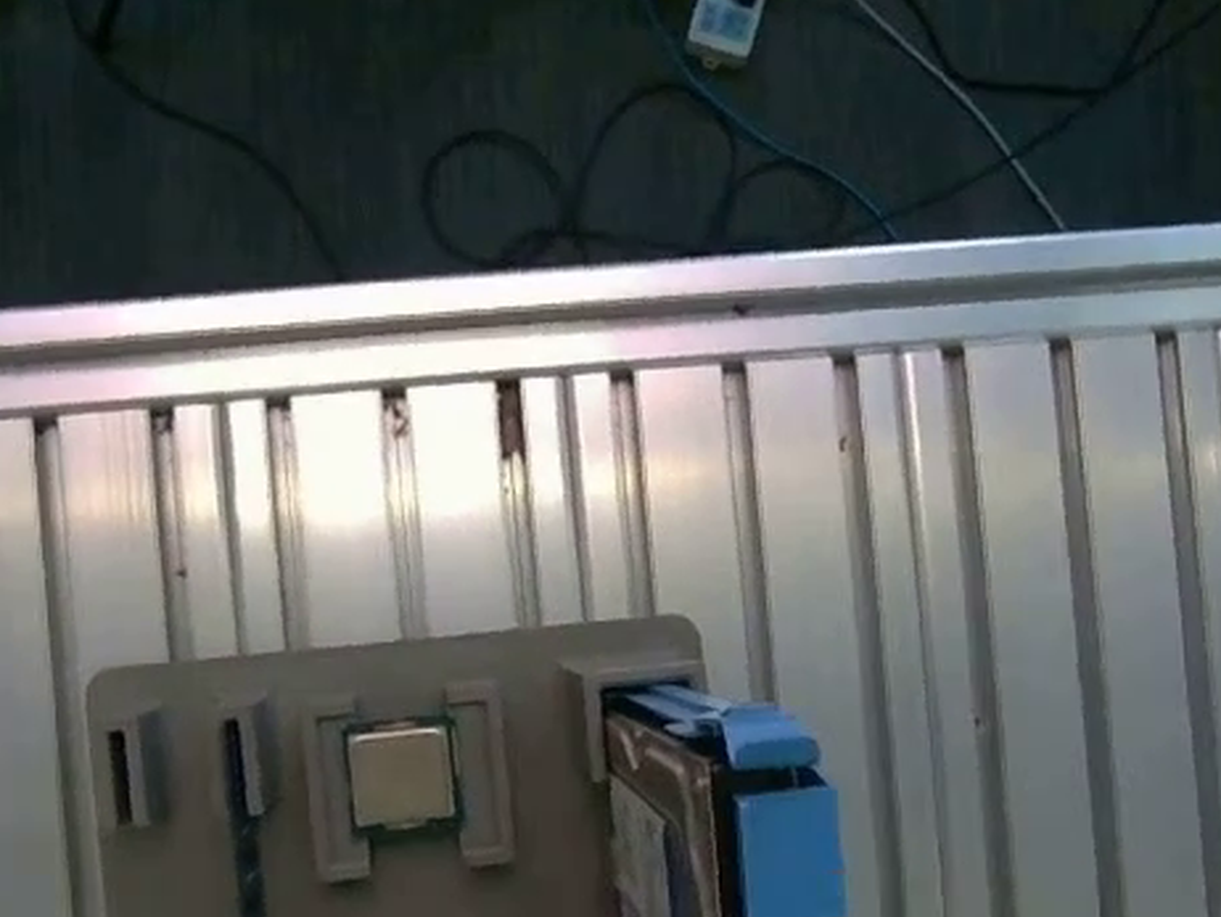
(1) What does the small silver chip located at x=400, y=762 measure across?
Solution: 0.033 m
